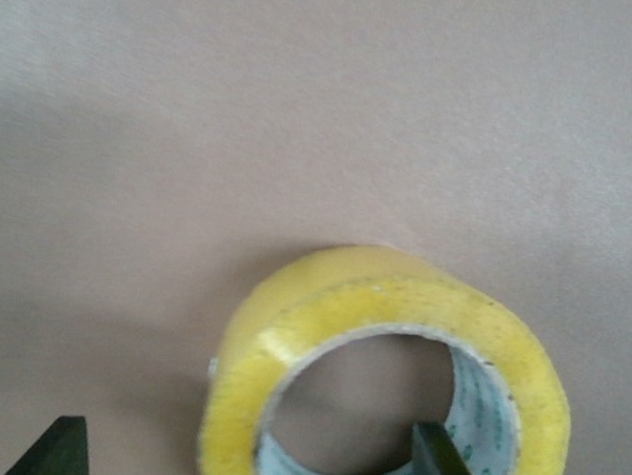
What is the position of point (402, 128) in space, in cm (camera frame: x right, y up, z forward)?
(3.0, 3.8, 19.5)

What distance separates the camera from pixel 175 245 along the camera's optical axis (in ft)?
0.628

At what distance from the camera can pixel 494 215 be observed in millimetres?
204

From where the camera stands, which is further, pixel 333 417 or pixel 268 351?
pixel 333 417

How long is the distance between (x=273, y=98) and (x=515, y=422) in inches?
5.01

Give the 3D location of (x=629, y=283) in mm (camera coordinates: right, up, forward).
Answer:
(118, -18, 214)

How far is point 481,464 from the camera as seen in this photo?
181 millimetres

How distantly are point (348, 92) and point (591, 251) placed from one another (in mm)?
108

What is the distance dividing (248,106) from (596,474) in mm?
197

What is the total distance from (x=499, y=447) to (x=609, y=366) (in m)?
0.074

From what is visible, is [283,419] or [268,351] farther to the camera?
[283,419]

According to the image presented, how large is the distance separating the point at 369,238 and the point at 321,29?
0.073m

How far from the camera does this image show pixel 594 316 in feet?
0.704

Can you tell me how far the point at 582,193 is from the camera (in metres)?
0.207

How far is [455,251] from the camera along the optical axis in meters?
0.204

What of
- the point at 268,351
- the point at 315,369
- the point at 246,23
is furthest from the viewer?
the point at 315,369

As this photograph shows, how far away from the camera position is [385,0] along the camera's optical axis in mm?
188

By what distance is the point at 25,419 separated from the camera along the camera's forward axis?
194 millimetres

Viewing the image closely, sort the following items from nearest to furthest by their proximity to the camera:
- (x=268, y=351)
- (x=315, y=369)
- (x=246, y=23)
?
(x=268, y=351) < (x=246, y=23) < (x=315, y=369)

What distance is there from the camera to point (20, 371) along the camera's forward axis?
192 mm

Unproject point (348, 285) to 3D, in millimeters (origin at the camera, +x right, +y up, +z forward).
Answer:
(8, -13, 149)

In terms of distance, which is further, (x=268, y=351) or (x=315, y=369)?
(x=315, y=369)

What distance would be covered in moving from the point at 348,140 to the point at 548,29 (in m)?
0.079
